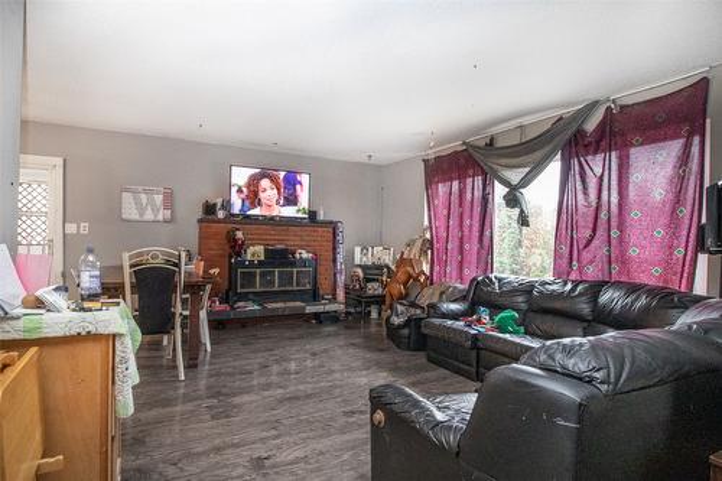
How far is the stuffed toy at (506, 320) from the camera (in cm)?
363.7
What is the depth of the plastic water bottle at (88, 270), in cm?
204.7
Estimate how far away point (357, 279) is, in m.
6.31
